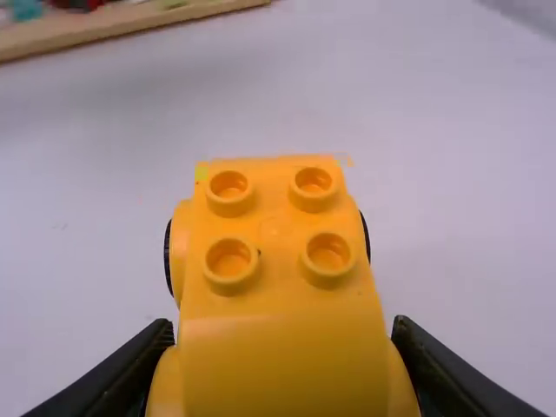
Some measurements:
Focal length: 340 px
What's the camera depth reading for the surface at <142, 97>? Relative to the camera, the surface at <142, 97> sits at a depth of 284mm.
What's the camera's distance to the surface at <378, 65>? From the look of it, the surface at <378, 65> is 291mm from the camera.
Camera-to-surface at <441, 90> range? The surface at <441, 90> sits 264mm from the camera.
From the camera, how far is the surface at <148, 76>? The surface at <148, 76> is at a depth of 305mm.
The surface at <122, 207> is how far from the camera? The surface at <122, 207> has a depth from the camera of 209mm.
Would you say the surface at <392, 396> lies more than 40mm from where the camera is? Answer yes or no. Yes
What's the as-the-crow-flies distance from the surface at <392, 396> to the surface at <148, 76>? The direct distance between the surface at <392, 396> and the surface at <148, 76> works out to 319mm.
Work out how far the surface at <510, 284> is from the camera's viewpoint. The camera's distance to the surface at <510, 284> comes out to 162mm.
